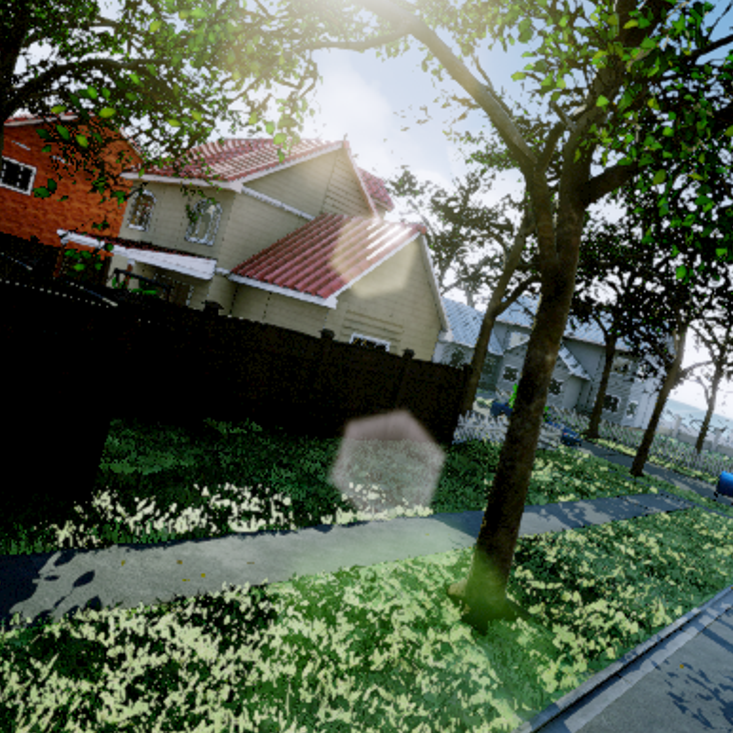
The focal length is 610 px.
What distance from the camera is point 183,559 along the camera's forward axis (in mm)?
6914

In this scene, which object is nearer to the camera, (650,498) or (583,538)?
(583,538)

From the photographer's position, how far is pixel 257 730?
15.3ft

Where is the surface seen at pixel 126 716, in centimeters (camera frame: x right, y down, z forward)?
(-169, 247, 443)

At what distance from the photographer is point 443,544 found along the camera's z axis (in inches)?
387

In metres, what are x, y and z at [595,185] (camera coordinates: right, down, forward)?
(2.79, -2.22, 7.27)

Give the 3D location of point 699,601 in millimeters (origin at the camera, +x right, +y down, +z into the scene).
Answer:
(5974, 4181, 10898)

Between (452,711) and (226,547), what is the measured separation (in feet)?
10.8

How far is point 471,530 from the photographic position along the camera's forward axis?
1096cm

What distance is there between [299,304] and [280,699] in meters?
15.8

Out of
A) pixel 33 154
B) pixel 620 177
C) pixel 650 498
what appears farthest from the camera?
pixel 33 154

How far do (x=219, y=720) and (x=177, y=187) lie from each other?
22740 millimetres

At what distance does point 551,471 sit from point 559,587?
1028cm

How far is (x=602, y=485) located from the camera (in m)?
19.3

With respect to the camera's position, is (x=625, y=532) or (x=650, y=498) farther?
(x=650, y=498)

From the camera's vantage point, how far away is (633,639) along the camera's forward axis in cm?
840

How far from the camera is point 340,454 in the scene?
1302 centimetres

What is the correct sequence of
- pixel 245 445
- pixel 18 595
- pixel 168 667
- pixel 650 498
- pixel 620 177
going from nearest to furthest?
pixel 168 667
pixel 18 595
pixel 620 177
pixel 245 445
pixel 650 498

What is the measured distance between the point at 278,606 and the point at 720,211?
5.44m

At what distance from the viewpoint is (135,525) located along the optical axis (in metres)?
7.00

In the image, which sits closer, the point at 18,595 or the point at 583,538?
the point at 18,595

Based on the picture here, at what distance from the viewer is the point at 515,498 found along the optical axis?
7.57 metres

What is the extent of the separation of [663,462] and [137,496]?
31.7 m
